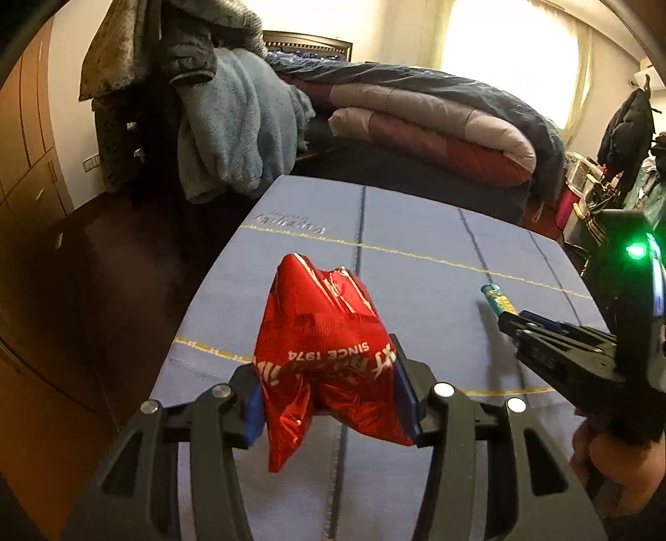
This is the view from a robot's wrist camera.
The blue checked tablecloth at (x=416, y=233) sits 12.5 in from the camera.
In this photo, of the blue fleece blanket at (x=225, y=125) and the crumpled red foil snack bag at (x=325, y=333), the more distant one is the blue fleece blanket.
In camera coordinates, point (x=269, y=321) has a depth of 3.7 in.
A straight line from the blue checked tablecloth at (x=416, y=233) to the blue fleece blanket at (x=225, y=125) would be 15.4 in long.
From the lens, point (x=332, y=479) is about 4.8 in away.
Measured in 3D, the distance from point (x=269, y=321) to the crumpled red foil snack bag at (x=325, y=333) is 0.9 in.
